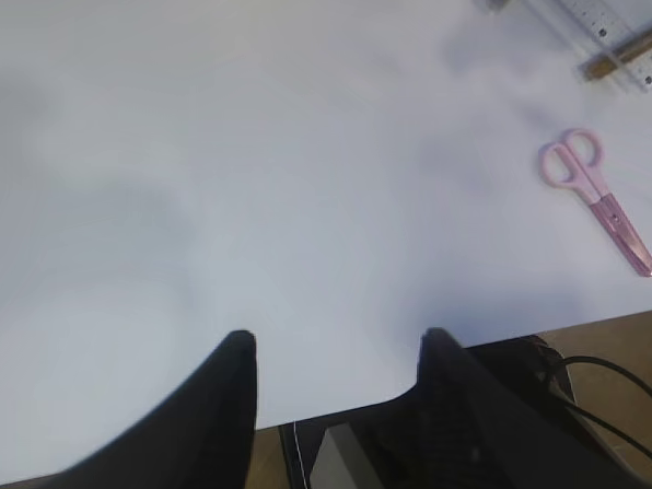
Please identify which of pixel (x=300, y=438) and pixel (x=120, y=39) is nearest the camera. Pixel (x=120, y=39)
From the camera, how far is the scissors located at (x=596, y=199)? 0.402 m
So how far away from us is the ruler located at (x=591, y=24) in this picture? 0.412 m
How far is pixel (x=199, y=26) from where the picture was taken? 0.377 m
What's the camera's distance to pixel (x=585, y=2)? 0.413 m
